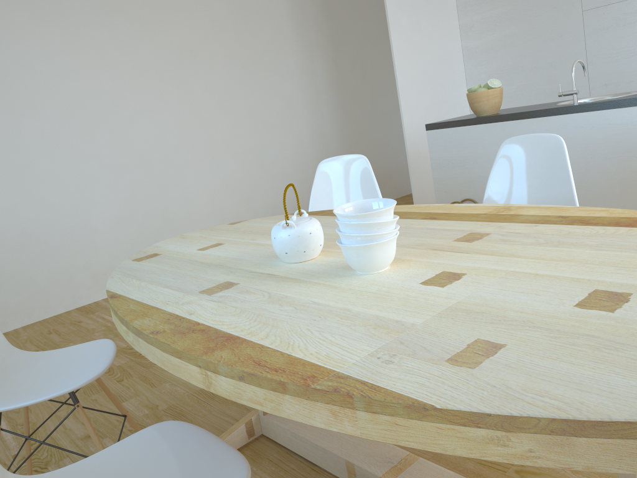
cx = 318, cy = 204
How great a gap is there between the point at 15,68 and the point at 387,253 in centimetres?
366

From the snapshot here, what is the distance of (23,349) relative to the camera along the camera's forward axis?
3446 millimetres

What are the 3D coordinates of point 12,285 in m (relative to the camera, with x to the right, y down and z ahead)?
(-2.17, 0.57, 3.90)

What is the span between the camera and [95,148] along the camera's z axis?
14.0 ft

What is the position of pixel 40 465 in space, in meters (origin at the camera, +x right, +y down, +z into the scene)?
(-1.05, 0.99, 2.09)

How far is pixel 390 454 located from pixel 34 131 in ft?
11.5

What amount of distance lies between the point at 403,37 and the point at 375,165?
1988 millimetres

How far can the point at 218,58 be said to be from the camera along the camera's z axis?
4.96 m

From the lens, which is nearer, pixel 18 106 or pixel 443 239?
pixel 443 239

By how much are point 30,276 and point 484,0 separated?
14.1ft

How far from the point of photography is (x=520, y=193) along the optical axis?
7.16ft

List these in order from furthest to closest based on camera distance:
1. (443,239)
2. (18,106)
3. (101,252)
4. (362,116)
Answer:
(362,116), (101,252), (18,106), (443,239)

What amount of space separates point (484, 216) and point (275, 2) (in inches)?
169

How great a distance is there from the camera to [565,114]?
2.71 meters

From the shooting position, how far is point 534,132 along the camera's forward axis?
2856 millimetres

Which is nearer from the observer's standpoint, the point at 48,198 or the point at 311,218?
the point at 311,218

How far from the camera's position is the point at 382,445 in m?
1.68

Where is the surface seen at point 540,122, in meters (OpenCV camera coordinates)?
(1.13, -0.42, 2.82)

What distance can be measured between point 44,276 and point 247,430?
2724mm

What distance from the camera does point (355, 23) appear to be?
239 inches

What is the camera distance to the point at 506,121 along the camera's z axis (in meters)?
2.96

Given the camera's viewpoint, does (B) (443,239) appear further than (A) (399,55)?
No

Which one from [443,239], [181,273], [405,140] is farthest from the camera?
[405,140]
